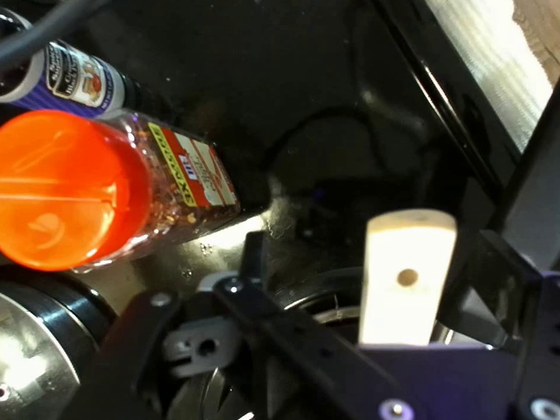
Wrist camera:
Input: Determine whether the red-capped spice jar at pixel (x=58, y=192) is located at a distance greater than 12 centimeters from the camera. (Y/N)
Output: Y
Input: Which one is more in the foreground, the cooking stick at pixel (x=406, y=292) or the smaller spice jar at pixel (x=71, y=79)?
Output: the cooking stick
